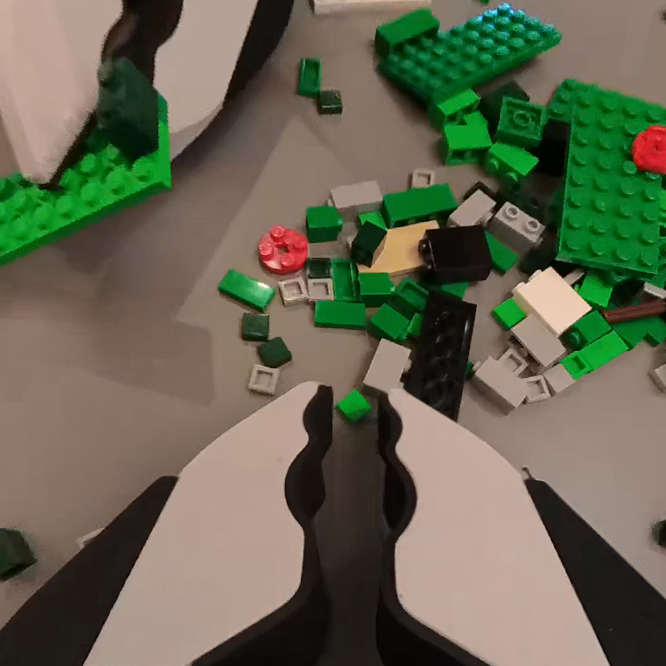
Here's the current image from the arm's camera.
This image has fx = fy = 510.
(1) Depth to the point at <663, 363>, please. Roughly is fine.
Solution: roughly 17 centimetres
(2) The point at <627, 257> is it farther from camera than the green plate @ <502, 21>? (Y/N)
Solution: N
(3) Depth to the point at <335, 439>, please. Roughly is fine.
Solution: roughly 15 centimetres
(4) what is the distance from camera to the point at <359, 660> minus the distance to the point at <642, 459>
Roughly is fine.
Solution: roughly -3 centimetres
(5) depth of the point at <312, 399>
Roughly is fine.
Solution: roughly 12 centimetres
